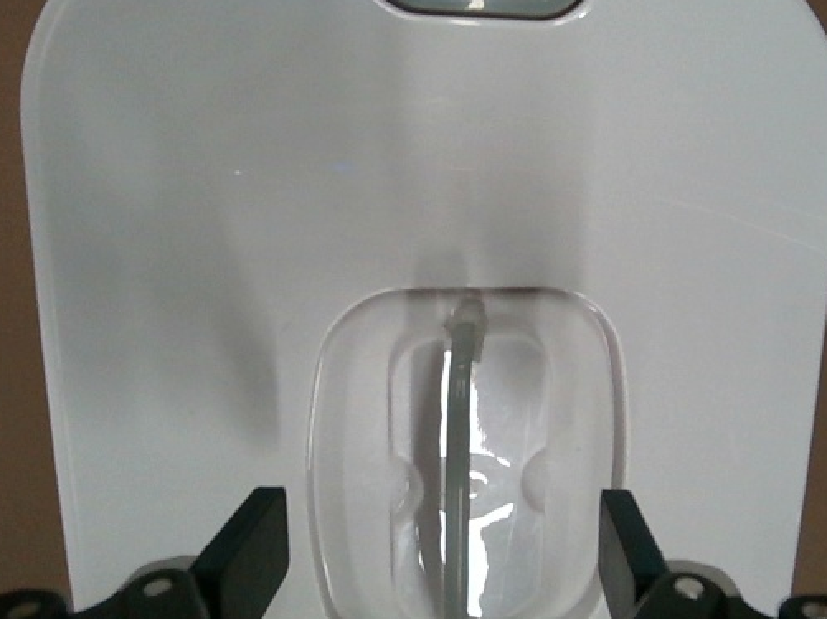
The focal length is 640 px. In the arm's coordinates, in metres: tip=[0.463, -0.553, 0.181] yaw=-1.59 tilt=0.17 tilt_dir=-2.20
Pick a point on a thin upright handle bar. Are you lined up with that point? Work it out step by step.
Thin upright handle bar: pixel (461, 482)
Going straight down, the gripper lands at: (433, 473)
Error right in the picture ≈ 0.008 m
Error up in the picture ≈ -0.004 m
Picture right, in the arm's axes = (cos(yaw), sin(yaw)) = (cos(-1.59), sin(-1.59)) = (-0.019, -1.000)
Picture up, in the arm's axes = (-sin(yaw), cos(yaw)) = (1.000, -0.019)
Move = error right × picture right + error up × picture up = 0.008 × (-0.019, -1.000) + (-0.004) × (1.000, -0.019) = (-0.004, -0.008) m
New position = tip + move = (0.463, -0.553) + (-0.004, -0.008) = (0.459, -0.561) m
Distance to move = √((-0.004)² + (-0.008)²) = 0.009 m
Lined up (within 0.02 m)? 0.009 < 0.02, so yes
